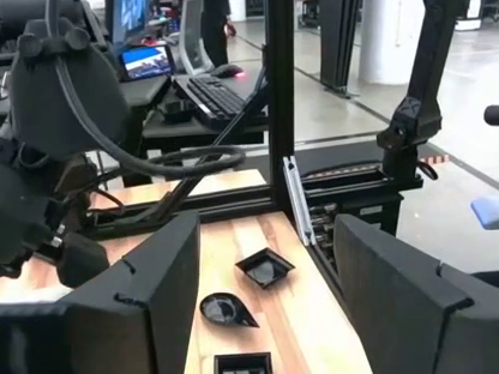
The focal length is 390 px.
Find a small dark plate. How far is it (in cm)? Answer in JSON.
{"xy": [265, 266], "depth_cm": 56.3}
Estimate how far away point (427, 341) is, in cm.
6.4
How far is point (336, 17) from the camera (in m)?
3.643
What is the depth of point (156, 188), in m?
0.804
